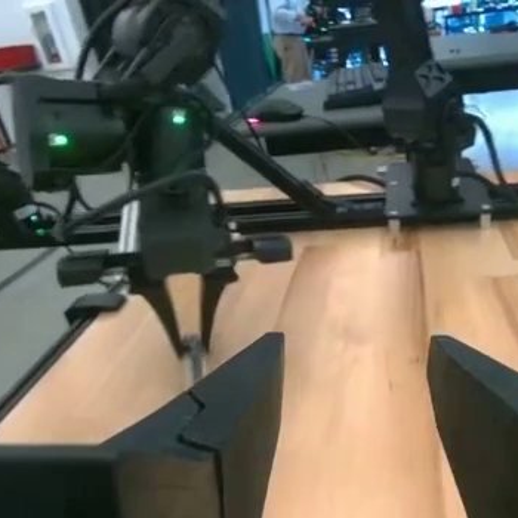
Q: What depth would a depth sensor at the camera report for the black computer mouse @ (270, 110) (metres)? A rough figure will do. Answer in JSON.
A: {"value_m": 0.94}
